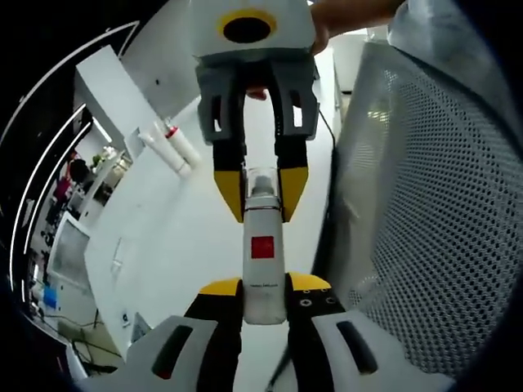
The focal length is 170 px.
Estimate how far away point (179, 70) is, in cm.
211.8
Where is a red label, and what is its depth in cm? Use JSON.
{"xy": [262, 245], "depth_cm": 10.8}
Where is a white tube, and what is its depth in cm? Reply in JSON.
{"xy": [153, 138], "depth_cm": 34.9}
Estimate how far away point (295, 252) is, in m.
0.228
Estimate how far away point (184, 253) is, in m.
0.294
